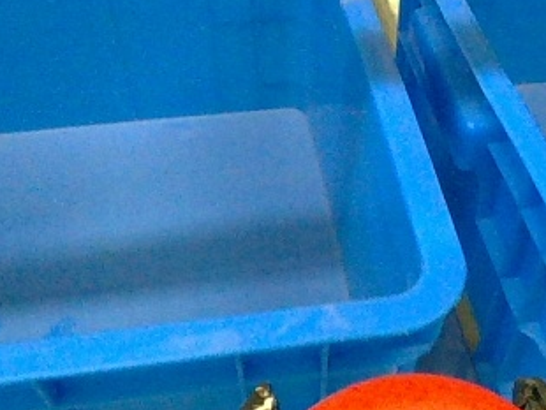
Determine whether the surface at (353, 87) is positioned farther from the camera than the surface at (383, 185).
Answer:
yes
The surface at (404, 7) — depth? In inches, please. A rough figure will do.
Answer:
approx. 17 inches
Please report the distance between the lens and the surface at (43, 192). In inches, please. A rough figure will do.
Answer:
approx. 20 inches
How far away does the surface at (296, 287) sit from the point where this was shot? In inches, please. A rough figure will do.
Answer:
approx. 17 inches
